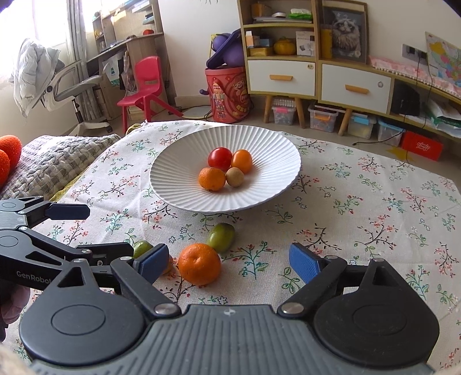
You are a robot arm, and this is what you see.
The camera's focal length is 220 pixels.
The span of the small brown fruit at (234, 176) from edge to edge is 2.6 centimetres.
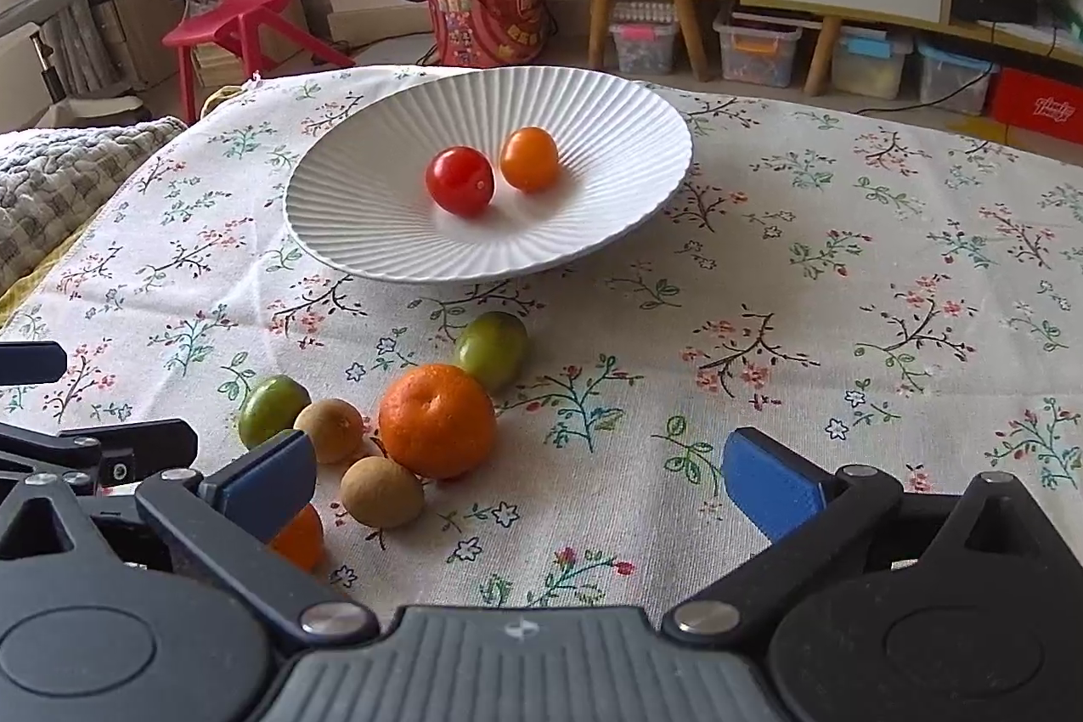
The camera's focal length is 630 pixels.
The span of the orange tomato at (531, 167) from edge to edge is 3.1 centimetres.
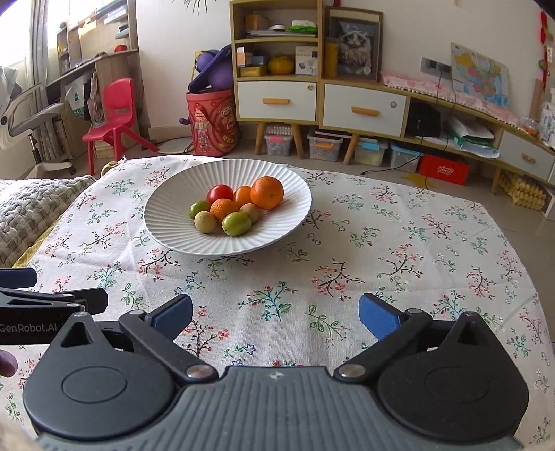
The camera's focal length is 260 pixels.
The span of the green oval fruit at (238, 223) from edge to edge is 3.3 centimetres.
